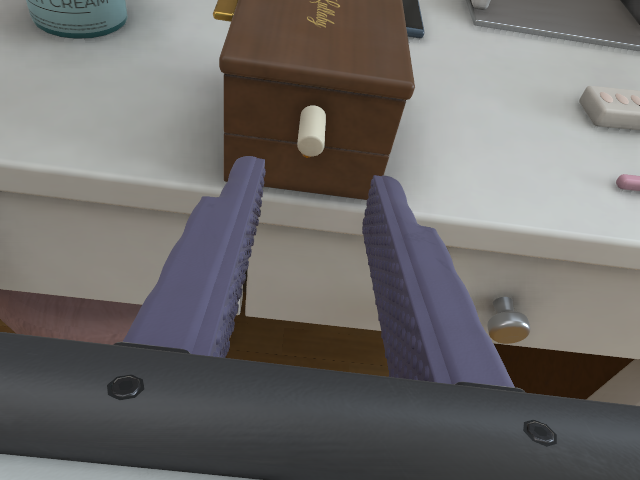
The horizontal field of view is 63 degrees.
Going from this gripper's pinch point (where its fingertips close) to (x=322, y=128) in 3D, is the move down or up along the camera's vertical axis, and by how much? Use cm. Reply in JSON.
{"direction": "up", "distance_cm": 3.2}

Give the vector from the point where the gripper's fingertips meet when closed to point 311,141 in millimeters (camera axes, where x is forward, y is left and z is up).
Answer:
(21, 2, 25)

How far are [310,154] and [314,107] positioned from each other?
2.4cm

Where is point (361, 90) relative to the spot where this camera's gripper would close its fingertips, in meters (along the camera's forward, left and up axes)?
(0.042, -0.022, 0.054)

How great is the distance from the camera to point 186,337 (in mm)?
97

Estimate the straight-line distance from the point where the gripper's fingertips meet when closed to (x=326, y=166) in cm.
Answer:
8.4

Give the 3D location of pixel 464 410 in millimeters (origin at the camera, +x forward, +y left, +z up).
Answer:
(76, -21, -25)

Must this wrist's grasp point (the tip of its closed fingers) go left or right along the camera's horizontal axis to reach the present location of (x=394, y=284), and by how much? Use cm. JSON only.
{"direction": "right", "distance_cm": 2.2}

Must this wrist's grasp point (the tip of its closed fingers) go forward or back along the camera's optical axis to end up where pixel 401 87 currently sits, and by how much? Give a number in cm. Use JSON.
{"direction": "forward", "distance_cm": 4.0}

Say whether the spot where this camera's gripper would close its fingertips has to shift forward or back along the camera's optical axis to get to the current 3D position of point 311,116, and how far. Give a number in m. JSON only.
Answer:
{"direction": "forward", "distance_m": 0.029}

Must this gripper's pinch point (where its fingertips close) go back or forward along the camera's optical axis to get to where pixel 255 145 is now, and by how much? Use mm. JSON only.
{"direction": "forward", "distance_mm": 72}

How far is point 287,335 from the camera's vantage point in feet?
3.65

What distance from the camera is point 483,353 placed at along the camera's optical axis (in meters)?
0.11

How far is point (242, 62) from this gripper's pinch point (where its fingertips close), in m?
0.08

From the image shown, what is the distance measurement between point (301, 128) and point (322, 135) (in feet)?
0.03

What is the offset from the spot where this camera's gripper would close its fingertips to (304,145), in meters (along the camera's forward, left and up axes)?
(0.023, 0.005, 0.024)

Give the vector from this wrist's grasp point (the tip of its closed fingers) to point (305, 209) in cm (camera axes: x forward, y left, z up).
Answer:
(9.6, 0.7, 0.0)

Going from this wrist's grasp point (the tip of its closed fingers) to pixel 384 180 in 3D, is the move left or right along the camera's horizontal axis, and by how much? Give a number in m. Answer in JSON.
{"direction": "right", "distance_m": 0.026}

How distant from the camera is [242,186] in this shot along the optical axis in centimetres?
17.0
